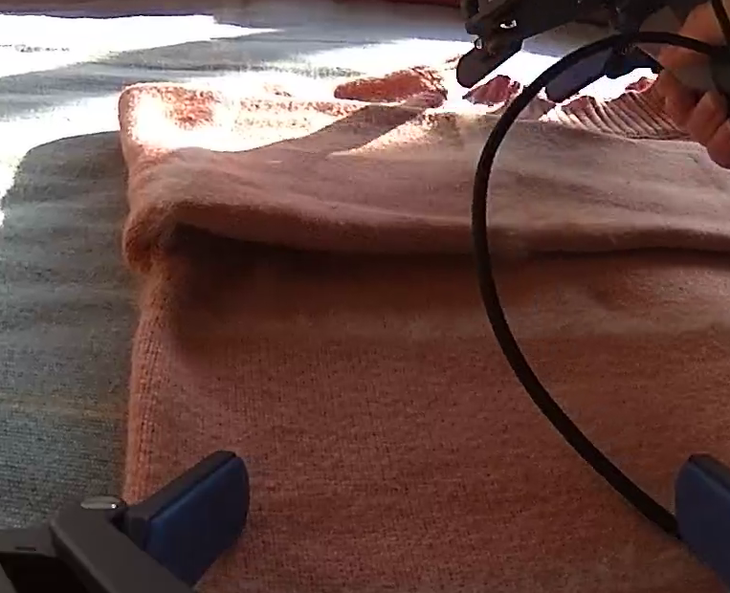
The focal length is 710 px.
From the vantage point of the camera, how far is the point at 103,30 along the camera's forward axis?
1.526 ft

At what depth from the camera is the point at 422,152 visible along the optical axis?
31.2cm

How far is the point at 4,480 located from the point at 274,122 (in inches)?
8.26

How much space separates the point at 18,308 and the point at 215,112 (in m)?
0.14

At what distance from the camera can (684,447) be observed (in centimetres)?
18.2

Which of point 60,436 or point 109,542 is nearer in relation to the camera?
point 109,542

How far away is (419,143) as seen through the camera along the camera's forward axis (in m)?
0.32

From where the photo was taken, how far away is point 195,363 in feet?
0.62

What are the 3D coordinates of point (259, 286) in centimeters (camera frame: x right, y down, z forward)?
(-3.3, -0.3, 22.1)

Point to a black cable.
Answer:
(508, 340)

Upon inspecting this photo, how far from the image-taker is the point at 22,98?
1.156 ft

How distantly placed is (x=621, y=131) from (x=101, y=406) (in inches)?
12.97

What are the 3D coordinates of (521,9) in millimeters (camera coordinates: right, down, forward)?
(68, -131, 300)

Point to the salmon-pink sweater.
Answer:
[565, 375]

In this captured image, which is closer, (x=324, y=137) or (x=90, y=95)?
(x=324, y=137)

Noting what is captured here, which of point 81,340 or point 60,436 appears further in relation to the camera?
point 81,340

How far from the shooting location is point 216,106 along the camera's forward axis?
1.057 feet

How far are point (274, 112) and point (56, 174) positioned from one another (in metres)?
0.11

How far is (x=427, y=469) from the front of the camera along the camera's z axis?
0.17 meters
